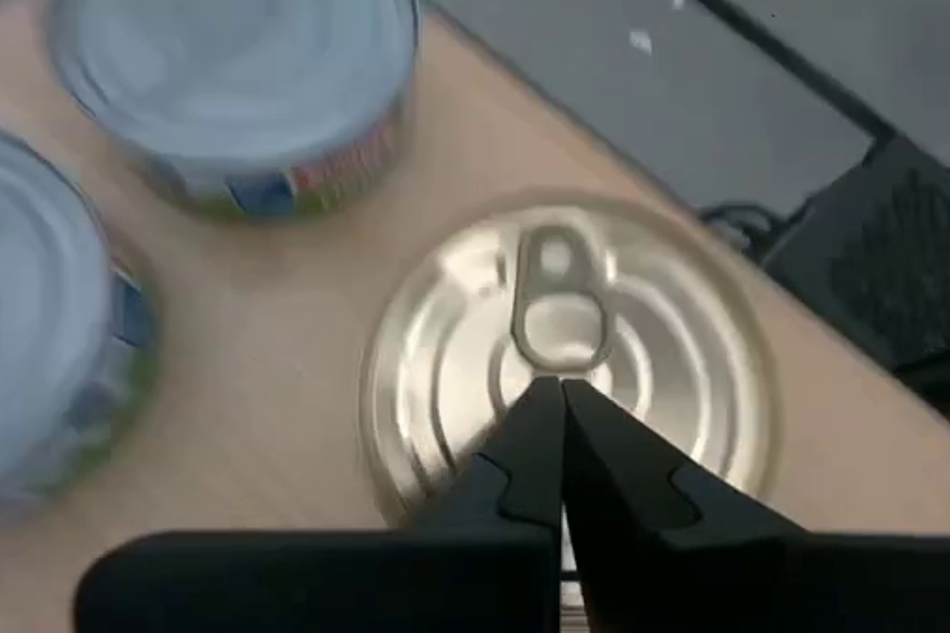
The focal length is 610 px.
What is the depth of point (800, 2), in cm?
149.3
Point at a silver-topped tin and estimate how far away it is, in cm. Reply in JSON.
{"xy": [231, 57], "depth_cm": 14.2}
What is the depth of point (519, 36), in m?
1.34
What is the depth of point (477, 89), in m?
0.19
